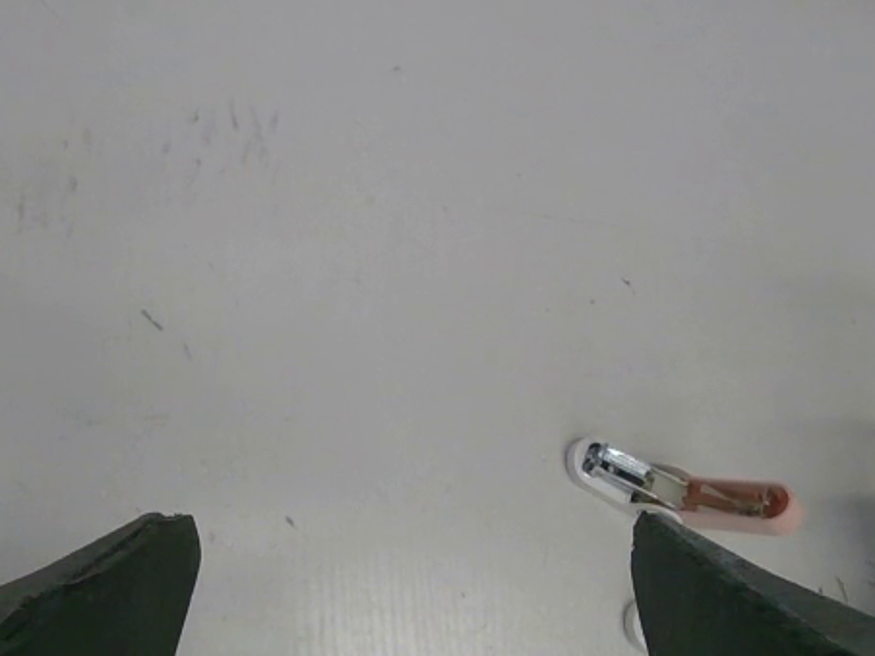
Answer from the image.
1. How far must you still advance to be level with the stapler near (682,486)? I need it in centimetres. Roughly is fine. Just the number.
15
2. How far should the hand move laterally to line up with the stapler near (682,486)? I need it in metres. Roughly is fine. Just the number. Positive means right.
0.14
